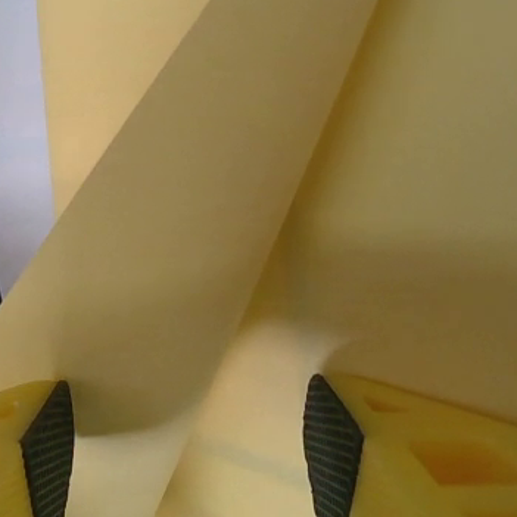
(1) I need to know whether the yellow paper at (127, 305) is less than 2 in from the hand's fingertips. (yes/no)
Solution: yes
